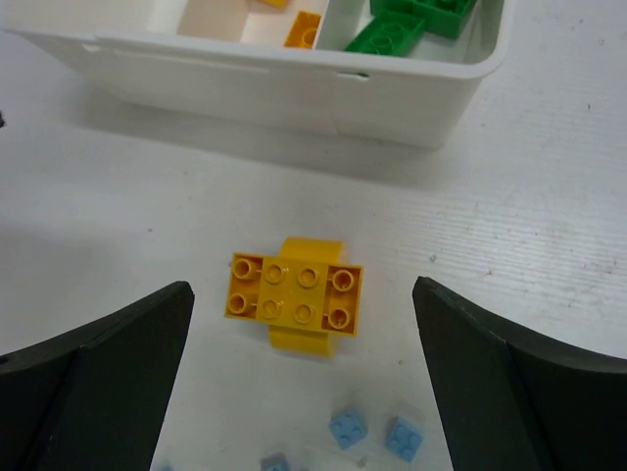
**How far in front of the tool tip does the yellow lego at (301,291) sit along the gripper's axis, ignoring sideways offset? Answer in a sentence.**
It's 13 mm.

**The green brick at (393,33) or the small light blue square brick at (404,441) — which is the hand nearer to? Answer in a sentence.**
It's the small light blue square brick.

**Could you tell me how far to the left or right the yellow lego at (301,291) is from the fingers? Tell me briefly.**
Close to 1 mm to the left.

